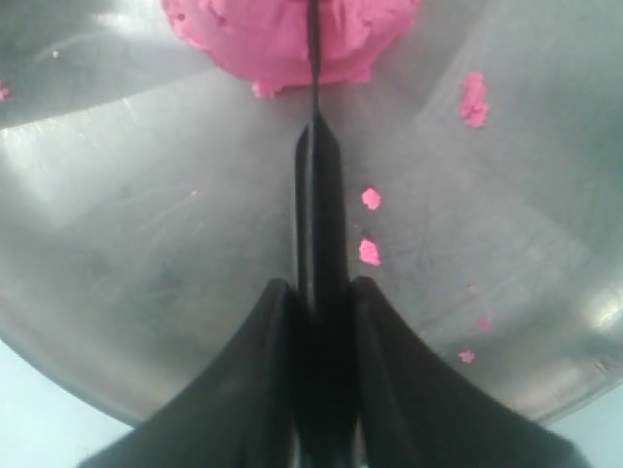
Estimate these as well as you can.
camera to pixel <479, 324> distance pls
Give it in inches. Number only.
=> 5.4
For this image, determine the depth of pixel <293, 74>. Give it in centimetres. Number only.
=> 11.6
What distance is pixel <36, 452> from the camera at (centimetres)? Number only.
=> 15.2
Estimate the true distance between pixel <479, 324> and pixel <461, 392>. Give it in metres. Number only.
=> 0.074
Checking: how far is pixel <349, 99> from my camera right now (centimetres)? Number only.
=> 12.9
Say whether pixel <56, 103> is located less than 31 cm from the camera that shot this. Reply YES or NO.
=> YES.
